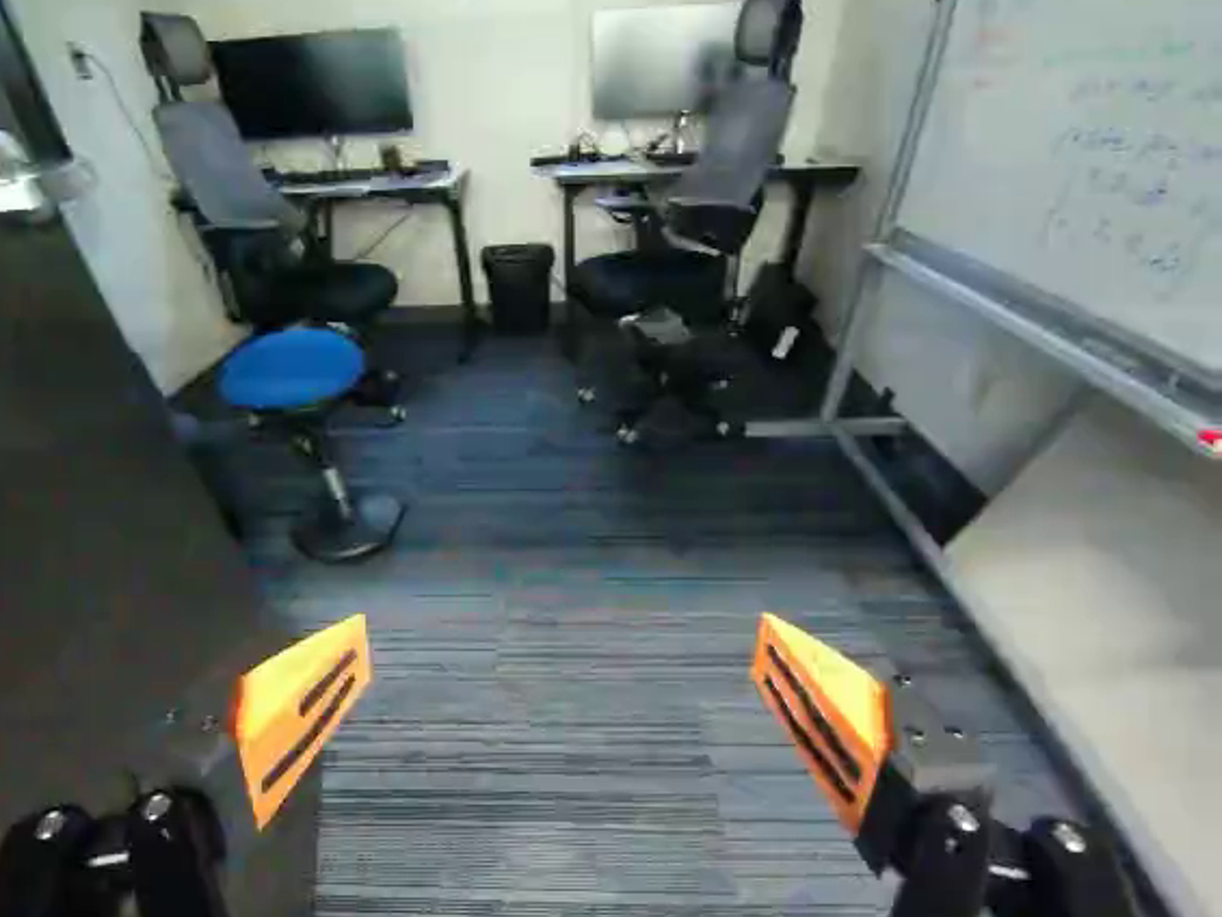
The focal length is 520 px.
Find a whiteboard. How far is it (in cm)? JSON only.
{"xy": [1093, 167], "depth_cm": 83.0}
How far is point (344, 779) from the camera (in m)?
1.01
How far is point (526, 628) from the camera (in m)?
1.29
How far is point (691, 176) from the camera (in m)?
1.74
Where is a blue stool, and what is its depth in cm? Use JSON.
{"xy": [293, 370], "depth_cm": 118.6}
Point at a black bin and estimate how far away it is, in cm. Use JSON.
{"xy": [522, 286], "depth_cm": 269.1}
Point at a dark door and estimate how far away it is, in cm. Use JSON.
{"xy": [33, 470], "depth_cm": 42.1}
